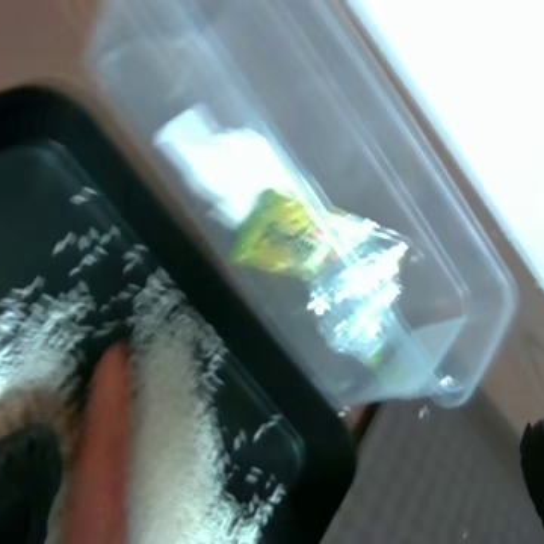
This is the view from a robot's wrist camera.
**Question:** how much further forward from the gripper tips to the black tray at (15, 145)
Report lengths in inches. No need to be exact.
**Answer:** 8 inches.

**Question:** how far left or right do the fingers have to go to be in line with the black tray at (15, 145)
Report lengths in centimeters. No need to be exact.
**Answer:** Left: 15 centimeters.

